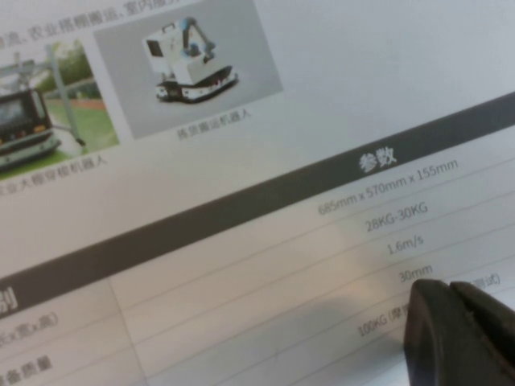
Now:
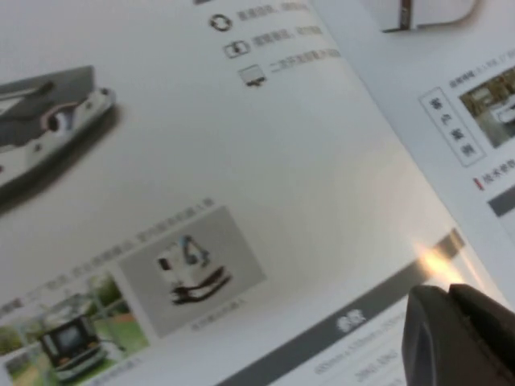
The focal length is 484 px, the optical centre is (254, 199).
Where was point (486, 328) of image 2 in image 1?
on the gripper
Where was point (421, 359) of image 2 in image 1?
on the gripper
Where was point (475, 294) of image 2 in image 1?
on the gripper
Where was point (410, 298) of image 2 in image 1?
on the gripper
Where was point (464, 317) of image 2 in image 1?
on the gripper
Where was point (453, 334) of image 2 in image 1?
on the gripper
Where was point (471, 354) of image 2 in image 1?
on the gripper
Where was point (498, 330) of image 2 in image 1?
on the gripper
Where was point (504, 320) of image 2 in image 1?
on the gripper
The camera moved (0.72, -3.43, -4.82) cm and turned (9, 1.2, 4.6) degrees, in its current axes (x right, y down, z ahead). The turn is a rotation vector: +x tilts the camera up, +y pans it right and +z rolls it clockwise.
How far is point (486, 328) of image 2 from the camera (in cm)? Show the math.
Match in image 1: it moves with the camera, so can't triangulate
Depth by eye ≈ 9.2 cm
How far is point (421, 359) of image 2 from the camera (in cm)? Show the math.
Match in image 1: it moves with the camera, so can't triangulate
Depth by eye ≈ 9.8 cm
